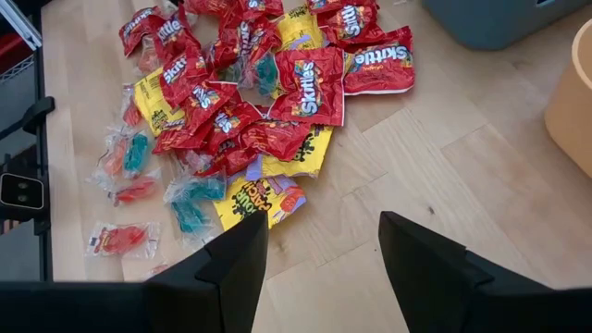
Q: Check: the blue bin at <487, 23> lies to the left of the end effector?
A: Nope
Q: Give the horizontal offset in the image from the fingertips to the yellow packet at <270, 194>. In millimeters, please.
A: left 36
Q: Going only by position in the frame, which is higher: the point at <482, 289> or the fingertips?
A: The fingertips
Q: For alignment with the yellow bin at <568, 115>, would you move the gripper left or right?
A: right
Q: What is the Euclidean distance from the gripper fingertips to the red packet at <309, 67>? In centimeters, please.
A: 22.2
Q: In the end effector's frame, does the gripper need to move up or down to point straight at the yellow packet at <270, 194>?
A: down
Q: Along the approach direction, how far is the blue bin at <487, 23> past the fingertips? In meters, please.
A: 0.166
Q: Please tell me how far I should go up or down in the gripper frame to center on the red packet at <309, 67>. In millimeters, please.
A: up 45
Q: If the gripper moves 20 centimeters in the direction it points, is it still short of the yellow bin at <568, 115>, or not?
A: Nope
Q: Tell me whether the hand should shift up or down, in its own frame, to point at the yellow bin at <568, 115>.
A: up
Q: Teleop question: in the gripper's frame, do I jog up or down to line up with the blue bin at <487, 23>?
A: up
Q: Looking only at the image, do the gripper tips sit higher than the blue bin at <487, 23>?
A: Nope
